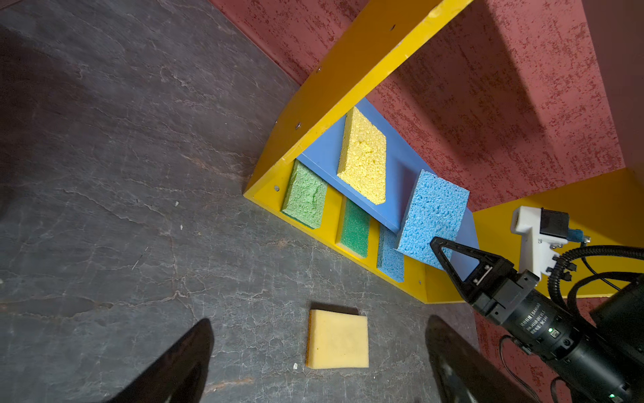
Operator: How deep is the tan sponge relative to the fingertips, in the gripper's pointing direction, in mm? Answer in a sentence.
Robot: For the fingertips to be even with the tan sponge, the arm must advance 161mm.
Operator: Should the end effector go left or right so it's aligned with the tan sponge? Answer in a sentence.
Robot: In this image, the tan sponge sits on the gripper's right.
